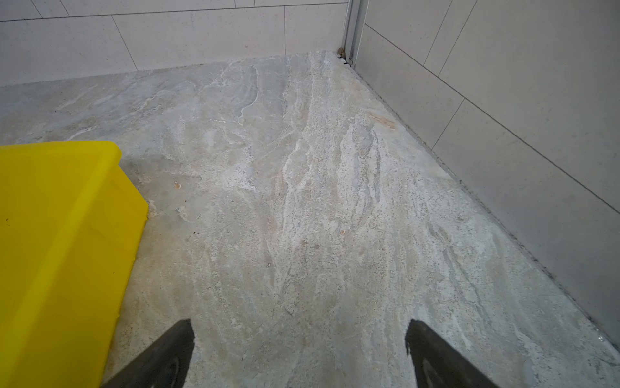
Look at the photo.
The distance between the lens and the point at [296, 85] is four hundred two millimetres.
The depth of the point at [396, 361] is one hundred seventy millimetres.
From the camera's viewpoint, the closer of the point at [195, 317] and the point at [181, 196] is the point at [195, 317].
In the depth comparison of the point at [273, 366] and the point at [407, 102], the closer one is the point at [273, 366].
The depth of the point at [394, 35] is three hundred eighty-nine millimetres.
